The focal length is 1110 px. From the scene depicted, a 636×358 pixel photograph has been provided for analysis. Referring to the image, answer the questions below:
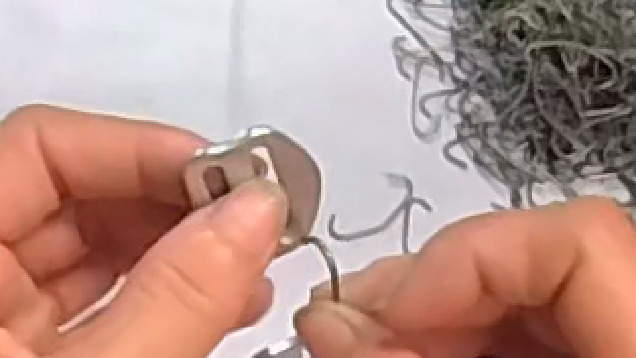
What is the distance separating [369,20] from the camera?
18.87 inches

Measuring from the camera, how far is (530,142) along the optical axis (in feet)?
1.467

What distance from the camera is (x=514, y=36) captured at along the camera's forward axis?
0.464 m

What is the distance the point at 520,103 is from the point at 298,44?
97 millimetres

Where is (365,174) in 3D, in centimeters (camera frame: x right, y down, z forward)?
(1.9, -0.2, 44.1)

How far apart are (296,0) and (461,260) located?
0.305 metres

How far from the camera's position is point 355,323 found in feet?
0.693

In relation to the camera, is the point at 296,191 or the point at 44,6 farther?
the point at 44,6

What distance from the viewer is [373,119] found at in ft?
1.497

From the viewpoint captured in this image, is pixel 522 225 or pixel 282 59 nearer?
pixel 522 225

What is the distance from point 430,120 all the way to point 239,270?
0.884 feet

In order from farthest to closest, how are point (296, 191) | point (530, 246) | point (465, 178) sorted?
1. point (465, 178)
2. point (296, 191)
3. point (530, 246)

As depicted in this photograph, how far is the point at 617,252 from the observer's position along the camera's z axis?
0.188 meters

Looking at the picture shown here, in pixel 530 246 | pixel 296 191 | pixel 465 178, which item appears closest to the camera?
pixel 530 246

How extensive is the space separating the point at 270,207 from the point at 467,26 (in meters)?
0.293

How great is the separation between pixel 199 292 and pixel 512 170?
0.898 ft

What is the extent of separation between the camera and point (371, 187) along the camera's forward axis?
1.432 feet

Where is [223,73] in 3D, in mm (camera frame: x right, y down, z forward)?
(-40, -44, 465)

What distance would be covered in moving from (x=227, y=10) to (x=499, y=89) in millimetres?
121

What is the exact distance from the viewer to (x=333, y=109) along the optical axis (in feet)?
1.507

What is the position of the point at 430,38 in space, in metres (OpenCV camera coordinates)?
(0.048, -0.060, 0.475)

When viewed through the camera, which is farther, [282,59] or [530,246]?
[282,59]

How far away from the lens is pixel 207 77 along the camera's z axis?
464 millimetres
